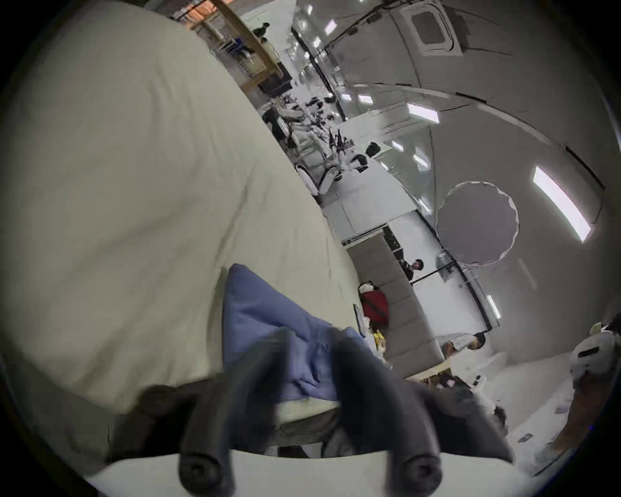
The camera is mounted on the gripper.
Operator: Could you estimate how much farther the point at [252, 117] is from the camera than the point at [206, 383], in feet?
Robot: 1.8 ft
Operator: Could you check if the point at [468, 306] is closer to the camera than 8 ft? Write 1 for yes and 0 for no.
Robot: 0
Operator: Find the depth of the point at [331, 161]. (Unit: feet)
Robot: 8.7 ft
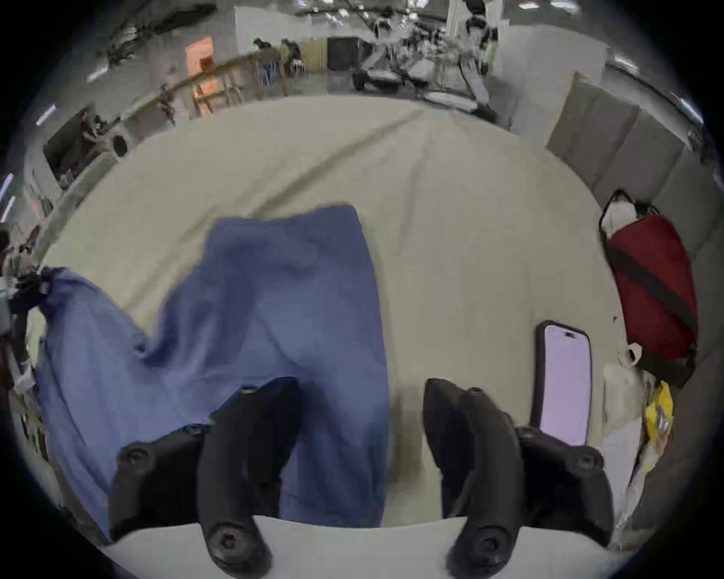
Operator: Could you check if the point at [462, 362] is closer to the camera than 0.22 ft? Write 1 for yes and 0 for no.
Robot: 0
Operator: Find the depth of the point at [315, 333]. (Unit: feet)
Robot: 0.4 ft
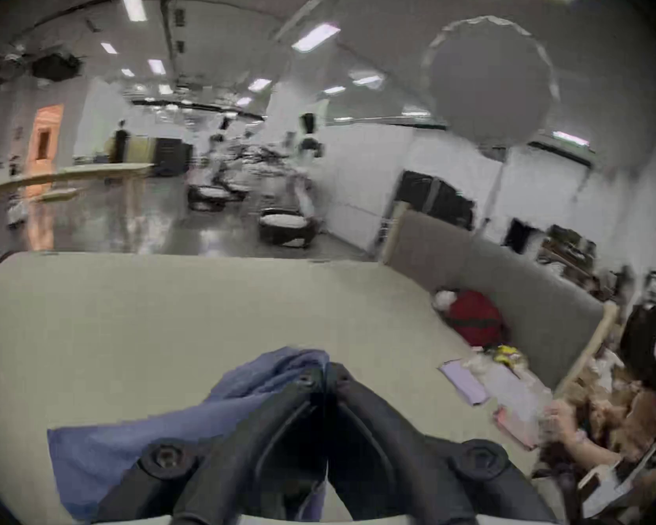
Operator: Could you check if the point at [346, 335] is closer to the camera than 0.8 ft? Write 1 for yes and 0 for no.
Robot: 0
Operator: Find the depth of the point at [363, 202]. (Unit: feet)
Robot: 9.6 ft
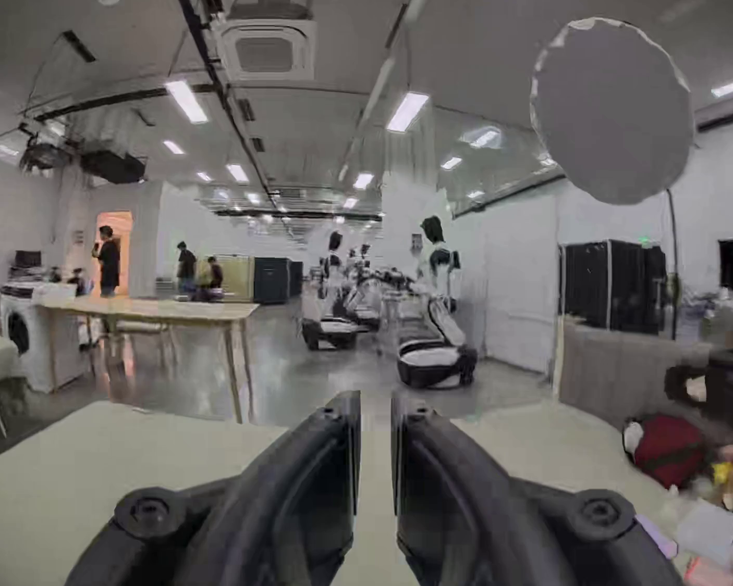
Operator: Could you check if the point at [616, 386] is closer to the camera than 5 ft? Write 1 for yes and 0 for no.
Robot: 1
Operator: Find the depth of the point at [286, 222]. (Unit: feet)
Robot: 27.7 ft
